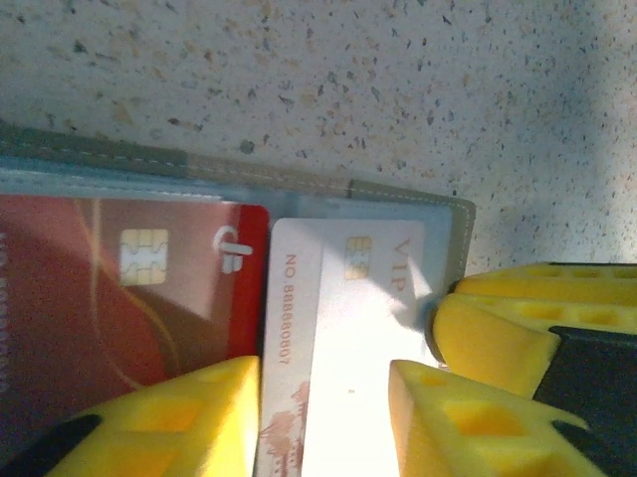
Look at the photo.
Not the pixel distance, the real one: how far is the white card at (338,318) from the red card at (120,299)?
Answer: Roughly 53 mm.
What distance is the point at (49,150) from the camera at?
Answer: Roughly 72 mm.
Report the depth value at the white card at (338,318).
Answer: Roughly 102 mm.
Is distance camera to the red card at (120,299) smaller than 100 mm?
Answer: Yes.
What's the camera depth reading for the open card holder at (463,227)?
Answer: Roughly 139 mm.
Would the point at (620,145) be more than 350 mm from the camera in this shot?
Answer: No.
what is distance of the point at (484,235) to the camera
Answer: Roughly 147 mm.
